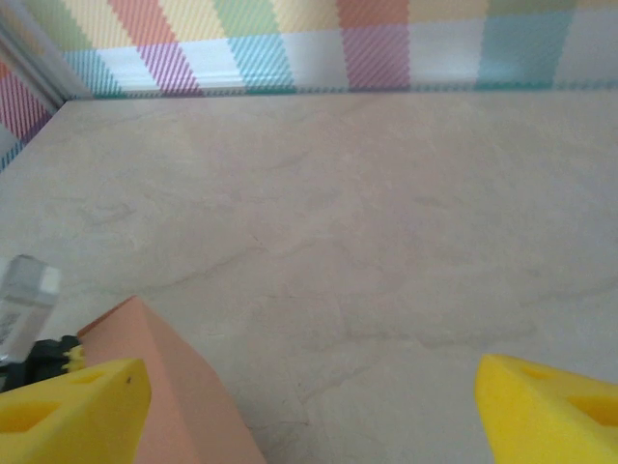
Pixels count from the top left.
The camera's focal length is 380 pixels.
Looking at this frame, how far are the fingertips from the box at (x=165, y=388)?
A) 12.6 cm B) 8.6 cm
A
